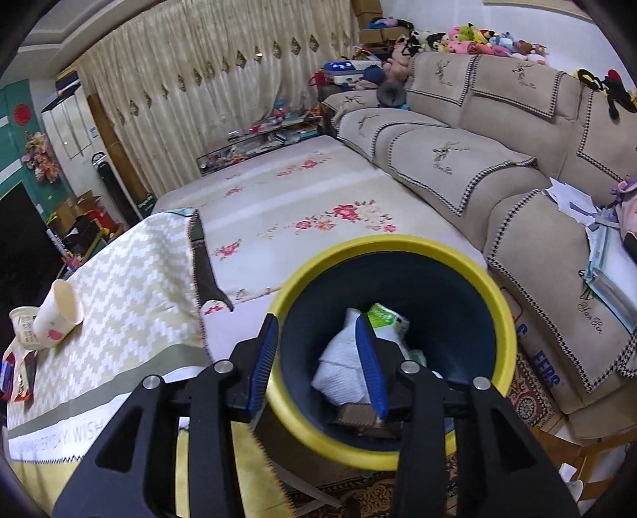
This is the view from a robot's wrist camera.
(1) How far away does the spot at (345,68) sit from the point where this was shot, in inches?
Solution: 61.8in
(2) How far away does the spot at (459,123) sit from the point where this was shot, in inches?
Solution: 45.8in
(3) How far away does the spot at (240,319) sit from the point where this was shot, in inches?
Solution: 32.1in
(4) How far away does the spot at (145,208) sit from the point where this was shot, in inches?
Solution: 80.6in
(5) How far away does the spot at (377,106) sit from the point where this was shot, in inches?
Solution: 62.6in
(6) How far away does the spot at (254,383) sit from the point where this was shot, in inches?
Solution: 2.9in
